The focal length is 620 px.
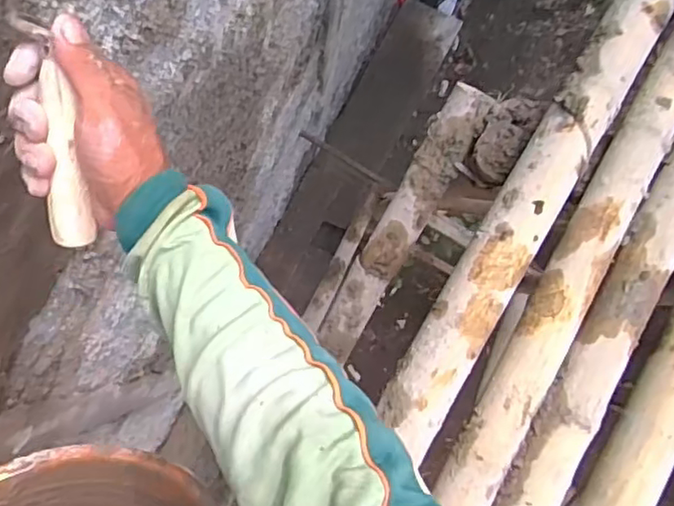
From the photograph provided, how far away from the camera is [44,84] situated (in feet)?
1.27

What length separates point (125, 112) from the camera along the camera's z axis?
37.7 cm

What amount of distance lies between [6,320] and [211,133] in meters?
0.56

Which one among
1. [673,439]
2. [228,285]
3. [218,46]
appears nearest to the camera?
[228,285]

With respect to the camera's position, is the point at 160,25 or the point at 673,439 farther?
the point at 160,25

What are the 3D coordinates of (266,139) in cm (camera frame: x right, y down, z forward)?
(-18.7, -30.0, 163.6)

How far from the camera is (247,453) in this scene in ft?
1.18

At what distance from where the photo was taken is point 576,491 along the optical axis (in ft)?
2.06

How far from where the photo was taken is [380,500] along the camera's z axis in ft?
1.07

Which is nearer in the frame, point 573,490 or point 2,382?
point 573,490

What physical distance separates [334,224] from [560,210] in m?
2.09

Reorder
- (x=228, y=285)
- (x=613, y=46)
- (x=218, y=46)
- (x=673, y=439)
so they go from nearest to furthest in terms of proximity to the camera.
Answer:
(x=228, y=285) → (x=673, y=439) → (x=613, y=46) → (x=218, y=46)

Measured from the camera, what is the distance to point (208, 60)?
94.5 cm

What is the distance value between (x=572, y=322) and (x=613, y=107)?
24.7 cm

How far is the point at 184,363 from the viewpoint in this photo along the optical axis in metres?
0.39

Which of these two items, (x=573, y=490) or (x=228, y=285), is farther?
(x=573, y=490)

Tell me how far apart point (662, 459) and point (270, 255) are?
2.27 m

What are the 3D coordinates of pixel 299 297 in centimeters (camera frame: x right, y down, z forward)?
(-17.0, 20.1, 279.2)

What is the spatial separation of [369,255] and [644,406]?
386 millimetres

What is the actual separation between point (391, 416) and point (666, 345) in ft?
1.00

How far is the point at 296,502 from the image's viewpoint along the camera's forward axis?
334mm

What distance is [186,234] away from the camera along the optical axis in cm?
38.8

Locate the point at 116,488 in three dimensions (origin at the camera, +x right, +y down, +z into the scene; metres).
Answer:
(-0.220, 0.235, 0.617)
